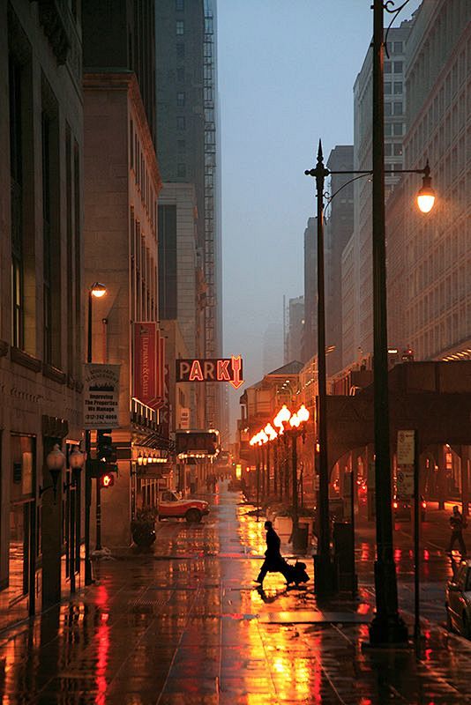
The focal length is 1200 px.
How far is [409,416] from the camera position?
52812mm

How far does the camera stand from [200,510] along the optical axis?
65.2 metres

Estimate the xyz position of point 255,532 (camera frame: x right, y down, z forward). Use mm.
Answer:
(949, 8626, 57156)

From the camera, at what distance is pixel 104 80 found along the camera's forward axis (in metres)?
54.4

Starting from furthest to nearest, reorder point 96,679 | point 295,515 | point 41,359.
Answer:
point 295,515
point 41,359
point 96,679

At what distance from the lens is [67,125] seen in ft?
133

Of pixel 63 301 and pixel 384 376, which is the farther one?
pixel 63 301

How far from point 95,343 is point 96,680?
1449 inches

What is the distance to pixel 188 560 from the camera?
40844 millimetres

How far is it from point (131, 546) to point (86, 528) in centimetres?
1564

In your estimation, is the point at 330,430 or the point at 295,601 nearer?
the point at 295,601

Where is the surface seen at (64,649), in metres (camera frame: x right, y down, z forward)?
(-2.73, 4.76, 19.11)

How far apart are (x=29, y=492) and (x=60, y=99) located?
44.5 feet

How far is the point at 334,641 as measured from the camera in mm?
19953

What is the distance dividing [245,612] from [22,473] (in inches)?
306

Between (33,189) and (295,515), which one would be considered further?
(295,515)

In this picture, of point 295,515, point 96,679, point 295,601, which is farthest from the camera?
point 295,515

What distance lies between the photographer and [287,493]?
243 feet

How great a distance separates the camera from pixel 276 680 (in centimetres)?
1581

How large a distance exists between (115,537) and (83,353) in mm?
10414

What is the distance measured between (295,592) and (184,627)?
769cm

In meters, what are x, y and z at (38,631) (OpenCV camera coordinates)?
(-3.59, 5.09, 21.78)

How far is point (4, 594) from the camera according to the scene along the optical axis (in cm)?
2677
